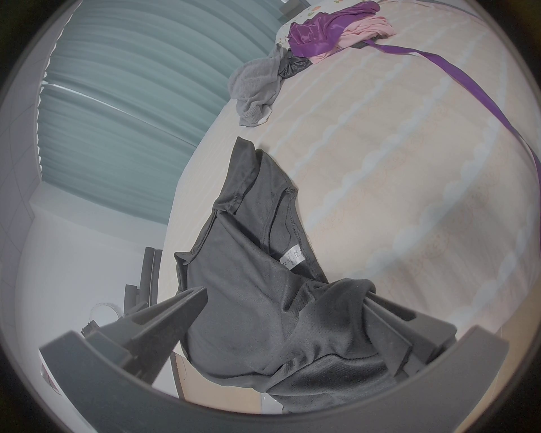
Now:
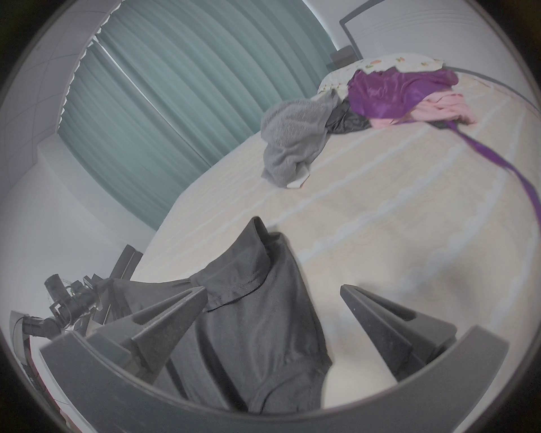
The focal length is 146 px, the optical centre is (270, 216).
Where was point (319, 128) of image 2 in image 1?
[272, 77]
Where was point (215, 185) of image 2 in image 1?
[208, 153]
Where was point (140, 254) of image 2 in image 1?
[160, 250]
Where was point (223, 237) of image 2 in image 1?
[224, 175]
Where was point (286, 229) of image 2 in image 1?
[262, 145]
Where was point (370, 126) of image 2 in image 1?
[311, 63]
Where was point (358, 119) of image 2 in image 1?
[301, 61]
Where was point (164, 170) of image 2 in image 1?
[156, 166]
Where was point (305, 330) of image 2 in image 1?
[277, 179]
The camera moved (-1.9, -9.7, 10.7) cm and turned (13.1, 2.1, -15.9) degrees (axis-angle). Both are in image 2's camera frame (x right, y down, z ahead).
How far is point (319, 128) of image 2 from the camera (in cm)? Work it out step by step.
Same point in image 1: (272, 77)
Lens distortion: too large to triangulate
Depth ≈ 28.5 cm
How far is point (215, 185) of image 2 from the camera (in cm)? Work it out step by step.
Same point in image 1: (208, 153)
Lens distortion: too large to triangulate
Depth ≈ 60.1 cm
